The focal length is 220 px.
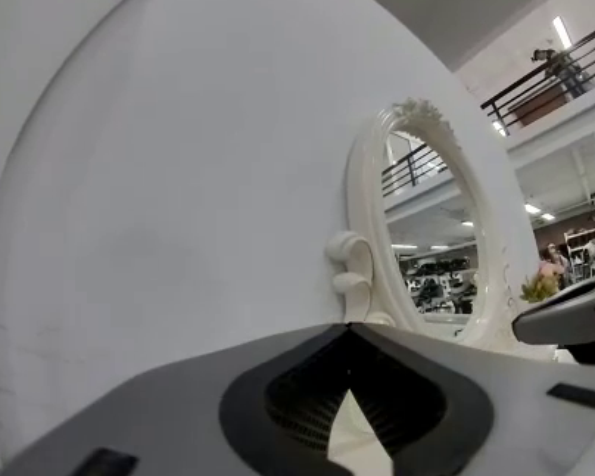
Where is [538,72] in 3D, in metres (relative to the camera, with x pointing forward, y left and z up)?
(1.703, -3.920, 2.735)

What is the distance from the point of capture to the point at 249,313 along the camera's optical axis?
31.0 cm

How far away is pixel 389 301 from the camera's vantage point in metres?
0.333

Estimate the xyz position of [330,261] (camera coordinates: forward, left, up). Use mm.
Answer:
(369, -54, -40)

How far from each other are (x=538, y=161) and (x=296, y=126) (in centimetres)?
395.7

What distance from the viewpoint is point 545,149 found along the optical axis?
1.759 m

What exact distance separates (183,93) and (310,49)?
1.218 ft

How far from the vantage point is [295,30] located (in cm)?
47.5

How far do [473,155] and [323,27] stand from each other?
2.568 ft

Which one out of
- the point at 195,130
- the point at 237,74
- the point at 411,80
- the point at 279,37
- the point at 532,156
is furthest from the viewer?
the point at 532,156

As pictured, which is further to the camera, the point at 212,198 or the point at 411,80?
the point at 411,80

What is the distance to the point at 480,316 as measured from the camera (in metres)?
0.453

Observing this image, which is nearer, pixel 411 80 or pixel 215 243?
pixel 215 243

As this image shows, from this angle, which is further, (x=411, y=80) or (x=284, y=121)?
(x=411, y=80)

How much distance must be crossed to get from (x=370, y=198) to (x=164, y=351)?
0.378 meters

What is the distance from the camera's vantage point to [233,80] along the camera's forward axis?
1.225ft

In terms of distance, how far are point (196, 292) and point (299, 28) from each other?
706 mm

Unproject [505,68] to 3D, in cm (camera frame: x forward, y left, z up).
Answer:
(270.5, -453.5, 379.8)

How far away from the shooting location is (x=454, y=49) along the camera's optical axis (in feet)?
9.560

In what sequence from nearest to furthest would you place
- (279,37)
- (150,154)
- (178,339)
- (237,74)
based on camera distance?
(178,339), (150,154), (237,74), (279,37)

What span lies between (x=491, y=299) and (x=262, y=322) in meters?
0.601

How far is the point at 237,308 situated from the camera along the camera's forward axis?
0.307 metres

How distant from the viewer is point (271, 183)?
36.3 centimetres
